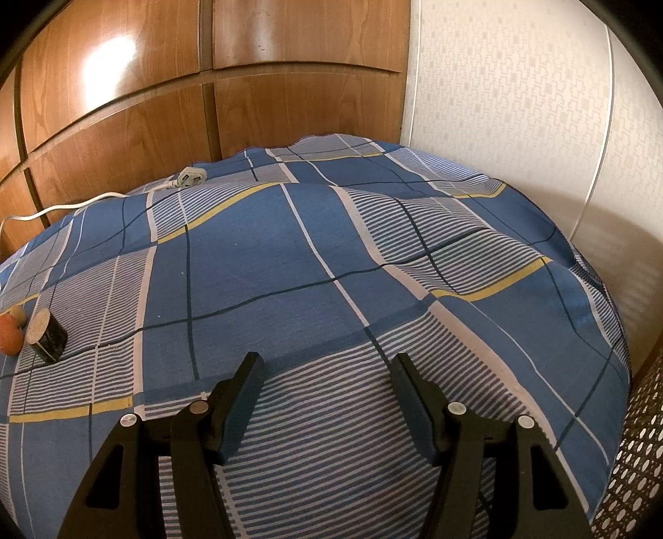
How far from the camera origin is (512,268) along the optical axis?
155 mm

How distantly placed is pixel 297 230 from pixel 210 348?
0.352ft

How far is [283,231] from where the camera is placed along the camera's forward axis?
187 millimetres

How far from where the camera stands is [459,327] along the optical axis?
0.374 feet

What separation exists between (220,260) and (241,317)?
0.189ft

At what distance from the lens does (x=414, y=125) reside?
43.0cm

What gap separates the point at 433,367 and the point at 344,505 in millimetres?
75

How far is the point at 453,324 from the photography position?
0.117 m

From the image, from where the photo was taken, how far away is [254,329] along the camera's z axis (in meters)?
0.132

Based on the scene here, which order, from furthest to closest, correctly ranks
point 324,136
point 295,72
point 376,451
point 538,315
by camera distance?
point 324,136
point 295,72
point 538,315
point 376,451

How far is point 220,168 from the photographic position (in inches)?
12.54

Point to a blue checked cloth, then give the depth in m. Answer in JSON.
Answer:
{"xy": [331, 265], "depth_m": 0.170}

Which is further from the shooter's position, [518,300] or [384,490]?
[518,300]

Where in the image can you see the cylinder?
(46, 334)

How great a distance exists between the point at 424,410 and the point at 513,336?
0.097 meters

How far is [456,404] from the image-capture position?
0.071 m

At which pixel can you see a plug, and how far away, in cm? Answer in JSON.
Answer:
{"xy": [189, 178], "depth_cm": 25.3}

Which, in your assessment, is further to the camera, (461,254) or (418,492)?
(461,254)

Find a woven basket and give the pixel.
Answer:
(638, 455)

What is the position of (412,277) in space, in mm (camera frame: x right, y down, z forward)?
(56, -6, 159)

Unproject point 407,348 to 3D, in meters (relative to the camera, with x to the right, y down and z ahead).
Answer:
(0.041, 0.031, 0.124)
